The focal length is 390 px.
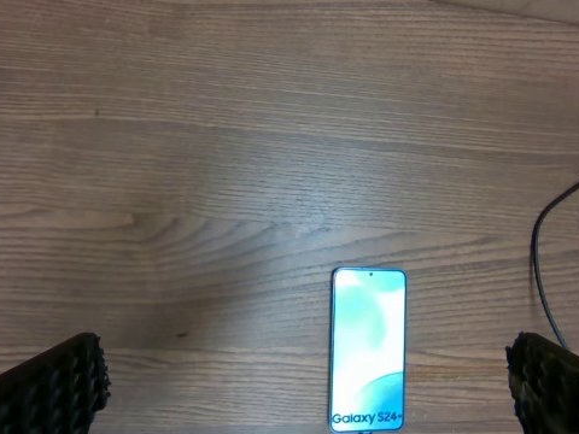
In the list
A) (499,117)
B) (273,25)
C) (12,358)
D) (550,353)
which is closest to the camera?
(550,353)

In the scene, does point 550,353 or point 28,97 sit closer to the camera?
point 550,353

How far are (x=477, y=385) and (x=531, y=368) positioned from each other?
383mm

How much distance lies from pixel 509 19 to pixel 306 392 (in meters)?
0.459

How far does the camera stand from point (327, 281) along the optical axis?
385mm

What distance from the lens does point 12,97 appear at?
355 mm

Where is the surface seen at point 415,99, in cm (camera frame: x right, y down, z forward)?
(13.3, -12.4, 41.2)

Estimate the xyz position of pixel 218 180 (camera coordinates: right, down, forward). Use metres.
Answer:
(-0.067, -0.035, 0.376)

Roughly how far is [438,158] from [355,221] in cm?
11.4

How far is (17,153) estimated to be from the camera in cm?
35.2

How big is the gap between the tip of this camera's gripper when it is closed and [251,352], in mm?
293

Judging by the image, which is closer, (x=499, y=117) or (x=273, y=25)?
(x=273, y=25)

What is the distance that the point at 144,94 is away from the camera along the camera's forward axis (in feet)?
1.218

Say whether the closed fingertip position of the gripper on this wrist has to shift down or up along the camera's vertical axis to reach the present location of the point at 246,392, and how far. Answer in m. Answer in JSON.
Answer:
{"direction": "down", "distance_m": 0.131}

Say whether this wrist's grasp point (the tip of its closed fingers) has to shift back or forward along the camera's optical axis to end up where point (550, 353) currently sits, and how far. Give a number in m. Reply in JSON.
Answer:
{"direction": "back", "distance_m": 0.019}

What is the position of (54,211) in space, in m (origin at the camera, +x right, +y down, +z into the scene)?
(-0.210, -0.005, 0.354)

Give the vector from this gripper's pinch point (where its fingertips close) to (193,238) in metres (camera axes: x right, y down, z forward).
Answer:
(-0.091, -0.014, 0.275)

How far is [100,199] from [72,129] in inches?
2.72

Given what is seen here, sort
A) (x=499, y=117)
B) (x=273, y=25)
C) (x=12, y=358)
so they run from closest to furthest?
(x=12, y=358) → (x=273, y=25) → (x=499, y=117)

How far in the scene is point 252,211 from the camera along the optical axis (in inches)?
14.93

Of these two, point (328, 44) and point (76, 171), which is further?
point (328, 44)

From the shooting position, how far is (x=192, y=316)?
36.5cm

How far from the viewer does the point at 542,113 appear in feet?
1.421

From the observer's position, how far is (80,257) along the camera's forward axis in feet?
1.162

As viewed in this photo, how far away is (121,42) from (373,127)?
25.7 centimetres

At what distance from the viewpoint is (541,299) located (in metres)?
0.419

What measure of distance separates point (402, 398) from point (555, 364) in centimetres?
34.5
